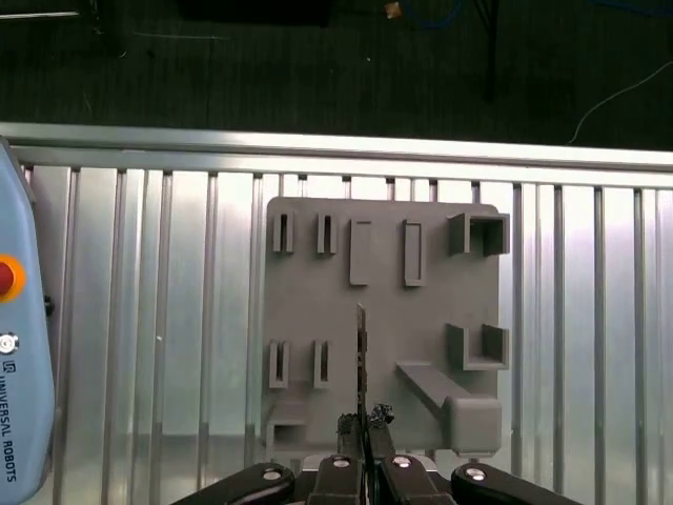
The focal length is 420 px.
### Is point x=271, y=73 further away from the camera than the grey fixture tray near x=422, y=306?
Yes

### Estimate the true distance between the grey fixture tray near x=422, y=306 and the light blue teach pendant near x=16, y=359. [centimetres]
32.4 cm

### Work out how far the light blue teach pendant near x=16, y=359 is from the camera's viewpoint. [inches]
12.3 in

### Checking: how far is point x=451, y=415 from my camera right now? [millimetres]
227 mm

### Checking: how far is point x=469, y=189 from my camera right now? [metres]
0.381 m

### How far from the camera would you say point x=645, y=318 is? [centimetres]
38.6 cm

